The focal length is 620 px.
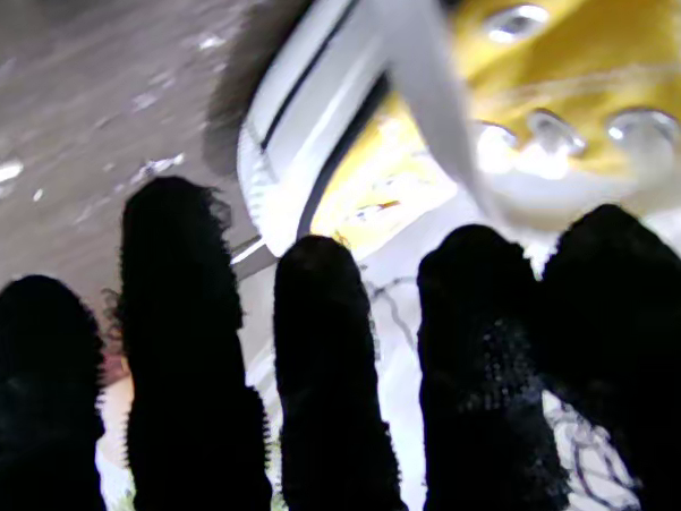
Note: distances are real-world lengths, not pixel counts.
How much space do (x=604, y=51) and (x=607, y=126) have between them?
0.014m

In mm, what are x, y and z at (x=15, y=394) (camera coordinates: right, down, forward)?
(-45, 19, 81)

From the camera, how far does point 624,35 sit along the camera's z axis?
0.316 feet

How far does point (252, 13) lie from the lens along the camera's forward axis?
144 millimetres

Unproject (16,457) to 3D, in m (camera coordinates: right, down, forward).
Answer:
(-0.045, 0.028, 0.081)

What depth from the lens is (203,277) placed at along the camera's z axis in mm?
90

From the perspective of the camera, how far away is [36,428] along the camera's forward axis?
0.082m

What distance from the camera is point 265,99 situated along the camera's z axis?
0.551ft

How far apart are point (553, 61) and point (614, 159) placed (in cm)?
2.1

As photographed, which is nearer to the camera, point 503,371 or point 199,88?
point 503,371

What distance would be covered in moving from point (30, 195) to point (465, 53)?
12.6 cm

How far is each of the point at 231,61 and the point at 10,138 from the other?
0.056 metres

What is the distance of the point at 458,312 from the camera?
0.100 metres

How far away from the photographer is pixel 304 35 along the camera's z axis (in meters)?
0.152

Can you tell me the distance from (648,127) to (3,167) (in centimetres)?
13.9

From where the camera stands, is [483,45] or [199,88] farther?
[199,88]

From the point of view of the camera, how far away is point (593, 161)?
4.57 inches

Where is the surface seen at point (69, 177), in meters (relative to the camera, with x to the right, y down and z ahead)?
(-0.077, -0.022, 0.175)

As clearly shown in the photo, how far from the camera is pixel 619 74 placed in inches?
3.98

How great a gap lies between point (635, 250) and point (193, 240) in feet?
0.199
